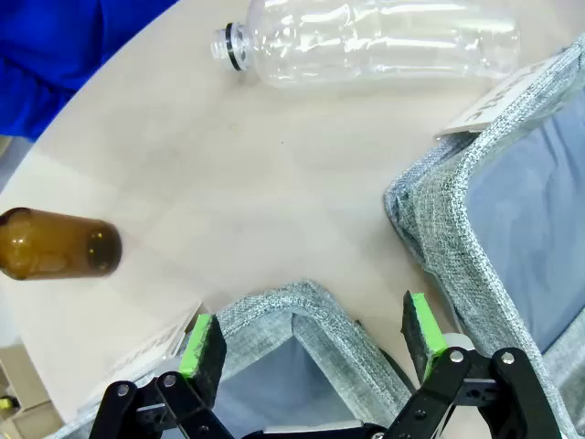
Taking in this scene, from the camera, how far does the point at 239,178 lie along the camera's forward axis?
263mm

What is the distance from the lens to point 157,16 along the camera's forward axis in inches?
12.30

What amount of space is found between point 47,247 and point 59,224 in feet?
0.075

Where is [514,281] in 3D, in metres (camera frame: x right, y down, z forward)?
(0.173, 0.044, 0.216)

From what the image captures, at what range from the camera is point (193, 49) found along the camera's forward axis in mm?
282

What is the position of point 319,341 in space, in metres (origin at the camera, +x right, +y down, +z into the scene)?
(0.019, 0.085, 0.232)

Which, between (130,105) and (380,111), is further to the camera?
(130,105)

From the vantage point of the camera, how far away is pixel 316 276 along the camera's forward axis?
0.812 ft

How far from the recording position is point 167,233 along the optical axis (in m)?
0.270

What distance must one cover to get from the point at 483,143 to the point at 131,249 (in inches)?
11.11

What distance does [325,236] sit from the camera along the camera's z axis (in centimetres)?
24.9

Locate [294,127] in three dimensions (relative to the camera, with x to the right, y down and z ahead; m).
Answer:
(0.001, -0.079, 0.259)

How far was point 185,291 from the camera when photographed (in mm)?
264

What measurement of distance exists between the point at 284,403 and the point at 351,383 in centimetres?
5.7

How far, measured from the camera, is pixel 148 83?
0.288 m

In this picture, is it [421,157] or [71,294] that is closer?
[421,157]

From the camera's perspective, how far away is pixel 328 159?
25.2 cm

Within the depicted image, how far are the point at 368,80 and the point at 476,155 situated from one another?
153mm

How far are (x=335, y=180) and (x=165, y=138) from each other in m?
0.158

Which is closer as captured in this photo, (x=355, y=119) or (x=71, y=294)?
(x=355, y=119)

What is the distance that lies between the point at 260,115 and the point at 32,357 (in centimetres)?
39.2
